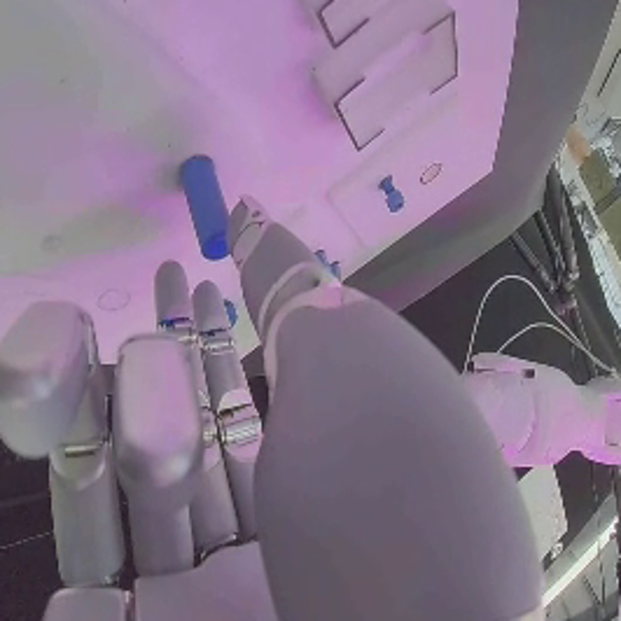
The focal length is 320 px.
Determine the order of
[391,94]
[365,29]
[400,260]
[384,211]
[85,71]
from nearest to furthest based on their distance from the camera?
1. [85,71]
2. [365,29]
3. [391,94]
4. [384,211]
5. [400,260]

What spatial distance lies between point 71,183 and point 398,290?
20.93 inches

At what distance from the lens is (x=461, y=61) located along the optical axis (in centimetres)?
16.7

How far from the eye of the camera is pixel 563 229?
614 mm

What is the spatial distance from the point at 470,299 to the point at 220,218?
0.73m

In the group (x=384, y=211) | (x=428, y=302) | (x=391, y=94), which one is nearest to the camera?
(x=391, y=94)

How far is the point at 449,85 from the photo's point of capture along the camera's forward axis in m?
0.18

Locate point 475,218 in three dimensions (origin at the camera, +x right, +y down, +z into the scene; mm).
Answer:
(249, -116, 440)

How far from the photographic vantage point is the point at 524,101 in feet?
0.76

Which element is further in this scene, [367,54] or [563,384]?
[563,384]

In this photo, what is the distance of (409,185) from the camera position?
26.2cm

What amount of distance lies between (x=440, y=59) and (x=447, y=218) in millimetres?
271

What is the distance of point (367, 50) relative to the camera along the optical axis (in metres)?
0.12

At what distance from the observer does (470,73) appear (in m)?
0.18

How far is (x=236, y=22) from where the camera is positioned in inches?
4.03

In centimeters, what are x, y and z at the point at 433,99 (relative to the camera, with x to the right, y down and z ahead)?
(8.0, -11.2, 18.5)

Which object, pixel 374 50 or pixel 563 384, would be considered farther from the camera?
pixel 563 384

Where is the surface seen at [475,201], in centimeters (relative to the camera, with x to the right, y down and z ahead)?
(21.7, -11.8, 38.2)

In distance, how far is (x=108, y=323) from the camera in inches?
8.33

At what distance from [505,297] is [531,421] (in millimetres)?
459

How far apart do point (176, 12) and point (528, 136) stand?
1.201 ft

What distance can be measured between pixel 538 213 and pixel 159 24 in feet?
2.93

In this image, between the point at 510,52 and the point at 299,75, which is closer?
the point at 299,75
